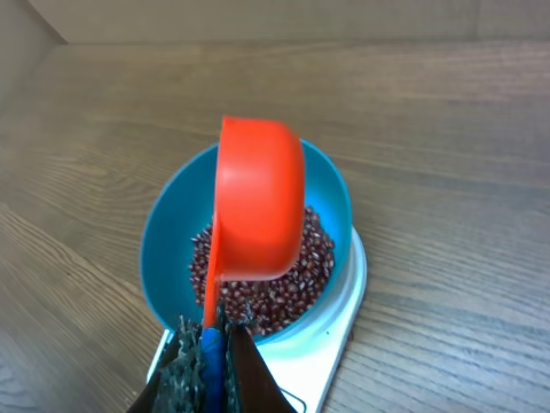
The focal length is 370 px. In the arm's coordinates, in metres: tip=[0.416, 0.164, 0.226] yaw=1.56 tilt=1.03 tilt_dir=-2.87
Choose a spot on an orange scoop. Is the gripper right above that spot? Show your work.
Orange scoop: pixel (275, 227)
Where the gripper would land: (357, 397)
Error right in the image ~ 0.015 m, ignoring height (the point only appears left of the landing spot because of the viewpoint)
Error up in the image ~ 0.032 m
Image right, in the arm's axes = (cos(yaw), sin(yaw)) = (cos(1.56), sin(1.56)) = (0.011, 1.000)
Image up, in the arm's axes = (-sin(yaw), cos(yaw)) = (-1.000, 0.011)
Move = error right * image right + error up * image up = 0.015 * (0.011, 1.000) + 0.032 * (-1.000, 0.011) = (-0.032, 0.015) m
New position = tip + move = (0.416, 0.164) + (-0.032, 0.015) = (0.384, 0.179) m
Distance to move = sqrt((-0.032)**2 + 0.015**2) = 0.035 m
Lined up (within 0.02 m)? 0.035 >= 0.02, so no
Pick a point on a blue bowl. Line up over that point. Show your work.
Blue bowl: pixel (181, 216)
Where the gripper would land: (357, 397)
Error right in the image ~ -0.119 m
Error up in the image ~ 0.145 m
Image right, in the arm's axes = (cos(yaw), sin(yaw)) = (cos(1.56), sin(1.56)) = (0.011, 1.000)
Image up, in the arm's axes = (-sin(yaw), cos(yaw)) = (-1.000, 0.011)
Move = error right * image right + error up * image up = -0.119 * (0.011, 1.000) + 0.145 * (-1.000, 0.011) = (-0.146, -0.117) m
New position = tip + move = (0.416, 0.164) + (-0.146, -0.117) = (0.270, 0.047) m
Distance to move = sqrt((-0.146)**2 + (-0.117)**2) = 0.187 m
Lined up already (within 0.02 m)? 0.187 >= 0.02, so no
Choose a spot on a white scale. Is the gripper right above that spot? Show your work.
White scale: pixel (303, 356)
Where the gripper would land: (357, 397)
Error right in the image ~ -0.032 m
Error up in the image ~ 0.028 m
Image right, in the arm's axes = (cos(yaw), sin(yaw)) = (cos(1.56), sin(1.56)) = (0.011, 1.000)
Image up, in the arm's axes = (-sin(yaw), cos(yaw)) = (-1.000, 0.011)
Move = error right * image right + error up * image up = -0.032 * (0.011, 1.000) + 0.028 * (-1.000, 0.011) = (-0.028, -0.032) m
New position = tip + move = (0.416, 0.164) + (-0.028, -0.032) = (0.388, 0.132) m
Distance to move = sqrt((-0.028)**2 + (-0.032)**2) = 0.043 m
Lined up (within 0.02 m)? 0.043 >= 0.02, so no
